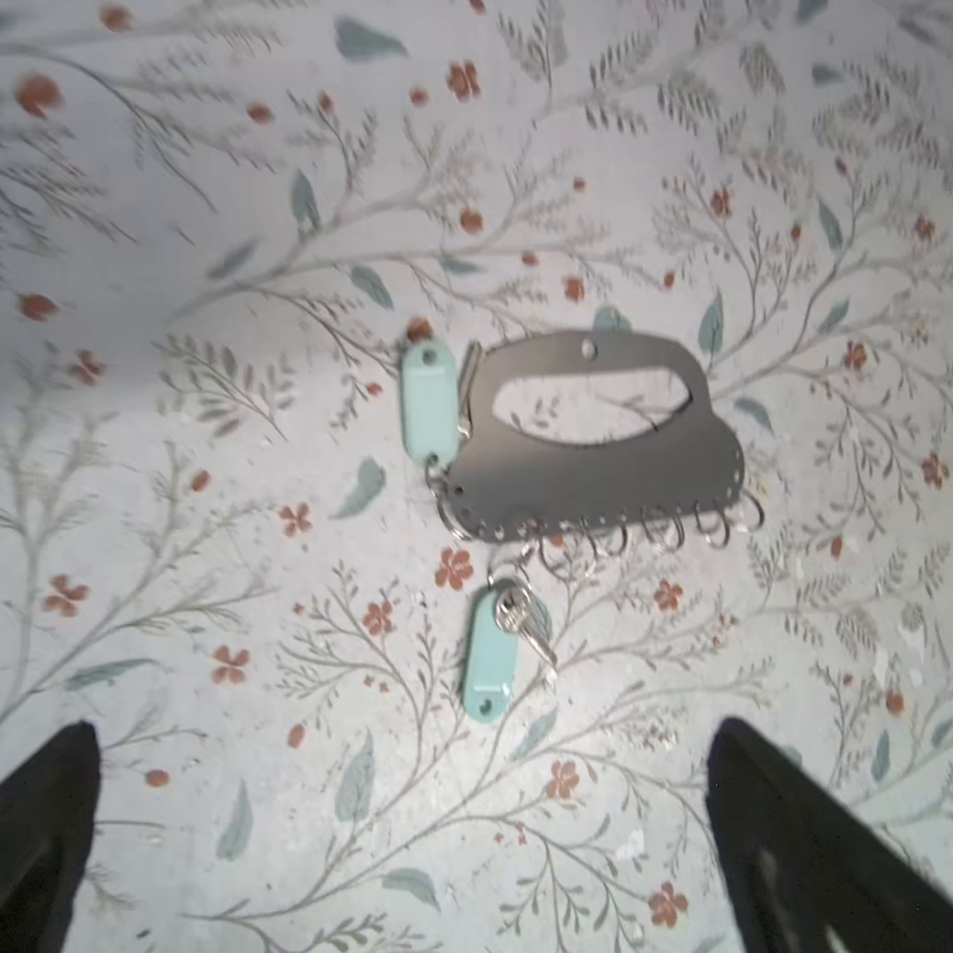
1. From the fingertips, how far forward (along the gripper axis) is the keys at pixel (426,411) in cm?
16.9 cm
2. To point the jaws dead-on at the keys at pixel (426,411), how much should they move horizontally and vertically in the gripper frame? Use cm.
right 1.4 cm, down 3.1 cm
